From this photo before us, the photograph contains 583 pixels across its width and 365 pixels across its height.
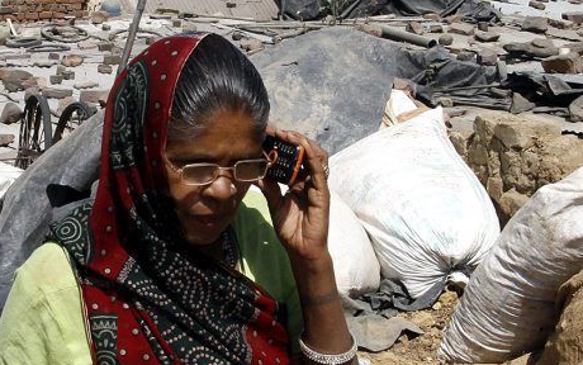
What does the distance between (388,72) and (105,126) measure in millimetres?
4629

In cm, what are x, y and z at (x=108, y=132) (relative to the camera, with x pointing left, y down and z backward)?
(28, -8, -144)

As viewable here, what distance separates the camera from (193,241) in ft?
4.70

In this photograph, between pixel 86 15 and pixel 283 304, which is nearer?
pixel 283 304

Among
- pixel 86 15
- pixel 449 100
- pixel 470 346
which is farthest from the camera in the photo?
pixel 86 15

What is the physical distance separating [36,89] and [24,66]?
6.52 ft

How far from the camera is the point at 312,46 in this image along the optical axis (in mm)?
5804

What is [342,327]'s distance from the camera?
1.53 meters

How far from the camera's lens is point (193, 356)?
1457 mm

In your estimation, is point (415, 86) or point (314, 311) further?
point (415, 86)

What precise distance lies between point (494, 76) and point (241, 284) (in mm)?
5786

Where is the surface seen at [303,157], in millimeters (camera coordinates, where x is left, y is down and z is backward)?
(-19, -39, -1511)

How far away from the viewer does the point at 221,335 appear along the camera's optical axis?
57.7 inches

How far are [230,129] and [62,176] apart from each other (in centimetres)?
266

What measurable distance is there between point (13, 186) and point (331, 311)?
3070 millimetres

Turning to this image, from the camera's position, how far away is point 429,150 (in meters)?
4.73

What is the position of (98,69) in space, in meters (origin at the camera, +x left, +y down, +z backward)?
(1.83, -1.07, -9.01)

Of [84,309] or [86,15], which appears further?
[86,15]

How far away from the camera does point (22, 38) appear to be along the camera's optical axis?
11434 mm

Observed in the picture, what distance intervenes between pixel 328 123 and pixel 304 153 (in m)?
3.99

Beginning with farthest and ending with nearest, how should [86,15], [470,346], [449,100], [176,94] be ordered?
1. [86,15]
2. [449,100]
3. [470,346]
4. [176,94]

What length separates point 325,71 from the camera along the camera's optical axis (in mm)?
5676

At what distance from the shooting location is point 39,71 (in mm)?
9128
